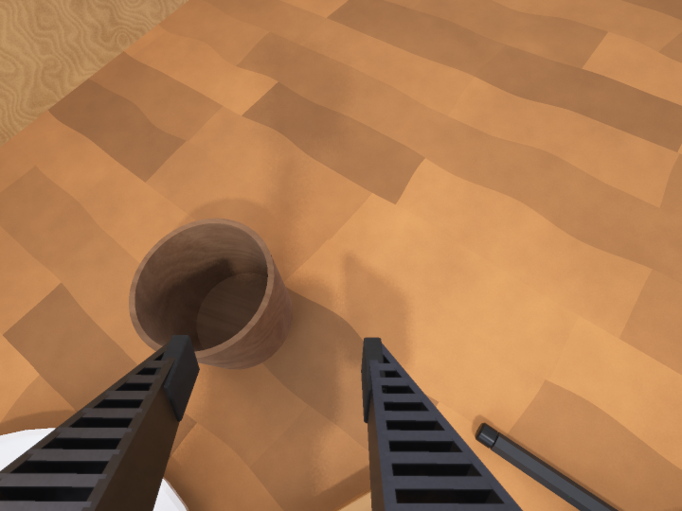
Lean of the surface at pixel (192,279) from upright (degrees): 4°
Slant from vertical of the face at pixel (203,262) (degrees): 4°
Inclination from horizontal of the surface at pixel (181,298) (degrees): 86°
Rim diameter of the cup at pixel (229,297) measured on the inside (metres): 0.071 meters
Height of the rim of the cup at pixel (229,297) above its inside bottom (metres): 0.061 meters
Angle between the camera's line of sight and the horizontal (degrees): 64°
